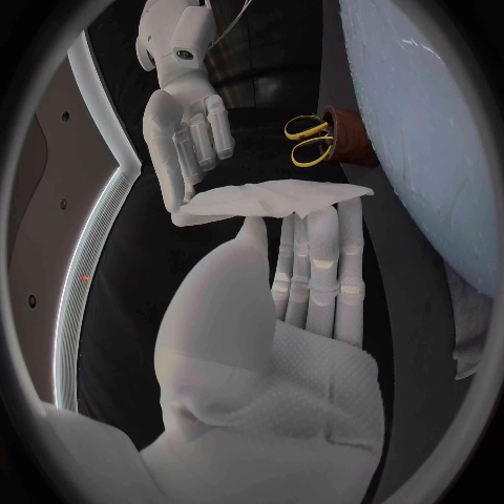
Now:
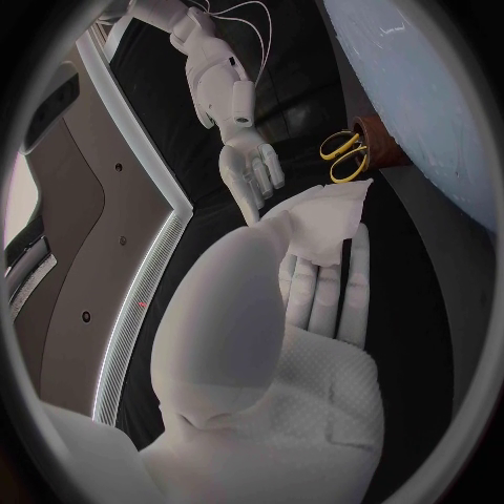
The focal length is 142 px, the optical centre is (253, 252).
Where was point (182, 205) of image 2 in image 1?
[129, 161]
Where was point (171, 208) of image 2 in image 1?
[117, 164]
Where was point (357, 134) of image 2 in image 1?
[326, 123]
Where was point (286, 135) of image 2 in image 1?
[252, 103]
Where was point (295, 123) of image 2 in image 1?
[264, 93]
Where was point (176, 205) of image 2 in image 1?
[123, 161]
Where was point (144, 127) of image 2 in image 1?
[99, 69]
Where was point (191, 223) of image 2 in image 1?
[138, 182]
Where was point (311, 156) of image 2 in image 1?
[273, 131]
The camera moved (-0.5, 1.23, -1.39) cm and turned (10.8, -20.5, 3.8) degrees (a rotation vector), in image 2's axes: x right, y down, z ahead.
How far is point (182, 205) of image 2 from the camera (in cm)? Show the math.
Same point in image 1: (129, 161)
Lens distortion: too large to triangulate
Depth by eye ≈ 140.7 cm
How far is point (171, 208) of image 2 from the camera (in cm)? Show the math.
Same point in image 1: (117, 164)
Lens distortion: too large to triangulate
Depth by eye ≈ 130.5 cm
